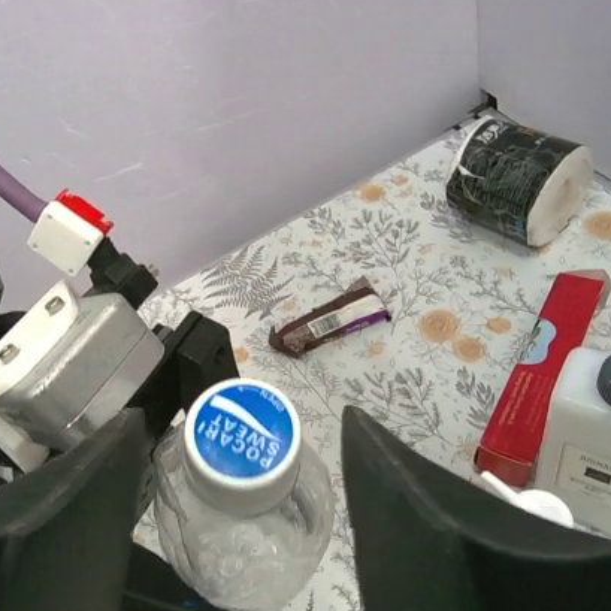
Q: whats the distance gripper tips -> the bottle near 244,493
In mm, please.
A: Around 20 millimetres to the bottle near 244,493.
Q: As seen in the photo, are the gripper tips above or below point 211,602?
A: In the photo, the gripper tips are above point 211,602.
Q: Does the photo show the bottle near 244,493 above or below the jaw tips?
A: In the photo, the bottle near 244,493 is below the jaw tips.
